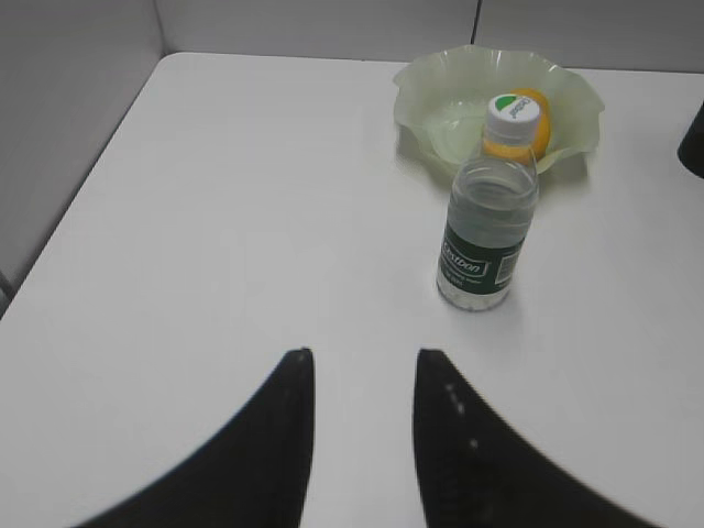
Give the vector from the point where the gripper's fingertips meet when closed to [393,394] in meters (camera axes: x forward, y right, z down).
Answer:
(0.263, 0.026, 0.071)

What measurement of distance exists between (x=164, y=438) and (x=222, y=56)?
52.9cm

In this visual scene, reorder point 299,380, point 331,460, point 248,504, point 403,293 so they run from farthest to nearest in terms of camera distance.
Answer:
point 403,293
point 331,460
point 299,380
point 248,504

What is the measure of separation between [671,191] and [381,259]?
302 mm

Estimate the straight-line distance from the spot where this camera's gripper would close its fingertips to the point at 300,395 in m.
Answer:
0.03

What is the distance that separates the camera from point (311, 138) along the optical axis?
0.60 m

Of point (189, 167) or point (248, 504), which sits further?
point (189, 167)

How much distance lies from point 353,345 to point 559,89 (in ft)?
1.25

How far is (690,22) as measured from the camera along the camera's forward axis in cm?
65.7

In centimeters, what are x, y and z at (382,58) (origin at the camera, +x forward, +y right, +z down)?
(72.1, 4.0, -24.6)

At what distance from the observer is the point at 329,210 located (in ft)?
1.70

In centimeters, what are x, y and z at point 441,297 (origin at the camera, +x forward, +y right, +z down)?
(44.4, 7.3, 4.4)

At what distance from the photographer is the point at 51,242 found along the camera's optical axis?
0.49m

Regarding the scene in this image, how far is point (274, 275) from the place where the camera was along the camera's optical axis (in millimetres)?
461

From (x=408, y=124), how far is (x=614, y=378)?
0.29 meters

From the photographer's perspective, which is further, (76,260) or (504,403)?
(76,260)

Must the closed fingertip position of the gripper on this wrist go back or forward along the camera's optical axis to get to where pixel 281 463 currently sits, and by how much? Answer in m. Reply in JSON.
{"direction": "back", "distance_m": 0.041}

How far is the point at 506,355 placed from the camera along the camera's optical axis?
406 millimetres

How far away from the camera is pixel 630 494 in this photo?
1.108 ft

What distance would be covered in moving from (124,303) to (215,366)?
0.10 meters

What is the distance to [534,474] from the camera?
0.07 meters

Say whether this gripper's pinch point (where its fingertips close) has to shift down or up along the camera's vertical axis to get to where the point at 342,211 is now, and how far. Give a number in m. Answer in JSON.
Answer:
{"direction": "up", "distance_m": 0.066}

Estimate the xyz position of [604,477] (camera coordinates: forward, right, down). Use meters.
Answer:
(0.344, 0.159, 0.148)

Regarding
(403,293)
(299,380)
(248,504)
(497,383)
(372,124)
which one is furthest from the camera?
(372,124)

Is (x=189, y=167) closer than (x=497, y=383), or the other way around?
(x=497, y=383)

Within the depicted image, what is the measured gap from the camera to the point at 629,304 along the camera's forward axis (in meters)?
0.44

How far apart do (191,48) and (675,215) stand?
2.004ft
